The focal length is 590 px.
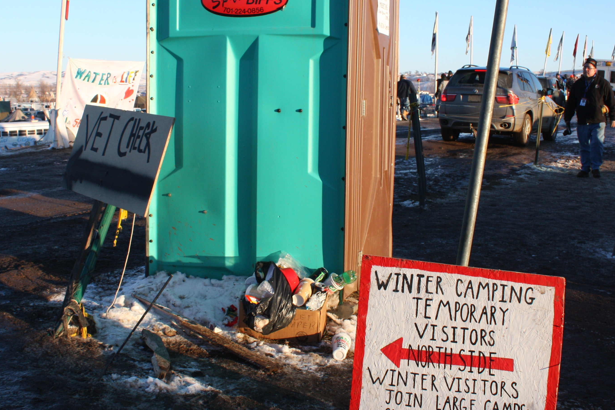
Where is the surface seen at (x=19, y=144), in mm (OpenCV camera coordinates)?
(-10888, -2278, 21734)

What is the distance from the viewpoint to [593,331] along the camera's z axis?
4.12 m

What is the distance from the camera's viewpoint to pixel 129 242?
578 centimetres

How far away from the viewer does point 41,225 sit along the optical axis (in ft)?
22.7

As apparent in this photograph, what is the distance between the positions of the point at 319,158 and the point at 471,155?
10714 millimetres

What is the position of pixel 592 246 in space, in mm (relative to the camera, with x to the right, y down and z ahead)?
(2953, 419, 6247)

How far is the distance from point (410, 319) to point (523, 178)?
28.5 feet

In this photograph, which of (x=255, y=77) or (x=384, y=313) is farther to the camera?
(x=255, y=77)

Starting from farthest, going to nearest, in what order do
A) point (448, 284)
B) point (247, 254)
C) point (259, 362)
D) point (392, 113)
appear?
point (392, 113) > point (247, 254) > point (259, 362) > point (448, 284)

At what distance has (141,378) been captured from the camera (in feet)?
10.6

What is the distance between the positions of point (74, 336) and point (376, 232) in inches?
92.7

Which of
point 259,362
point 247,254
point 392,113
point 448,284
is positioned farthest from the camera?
point 392,113

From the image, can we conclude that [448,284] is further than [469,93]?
No

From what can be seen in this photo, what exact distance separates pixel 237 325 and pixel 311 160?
117 cm

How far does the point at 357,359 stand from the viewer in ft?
9.14

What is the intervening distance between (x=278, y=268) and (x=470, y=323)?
143 centimetres

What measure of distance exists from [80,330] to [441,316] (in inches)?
89.4

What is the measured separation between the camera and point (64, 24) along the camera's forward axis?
1559cm

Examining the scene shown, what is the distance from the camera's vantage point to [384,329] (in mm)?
2783

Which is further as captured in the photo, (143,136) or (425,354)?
(143,136)

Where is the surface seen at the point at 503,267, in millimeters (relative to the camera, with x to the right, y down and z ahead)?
(1771, 555, 5454)

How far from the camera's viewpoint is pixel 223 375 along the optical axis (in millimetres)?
3317

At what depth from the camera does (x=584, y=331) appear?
4120 millimetres
